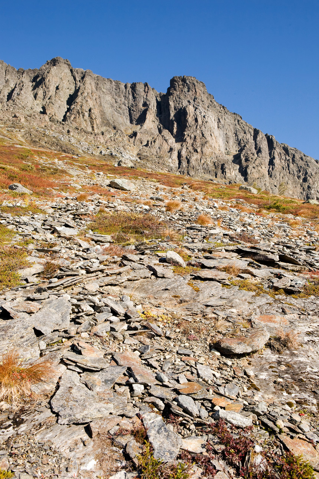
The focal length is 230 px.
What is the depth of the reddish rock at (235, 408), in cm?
399.4
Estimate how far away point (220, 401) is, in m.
4.090
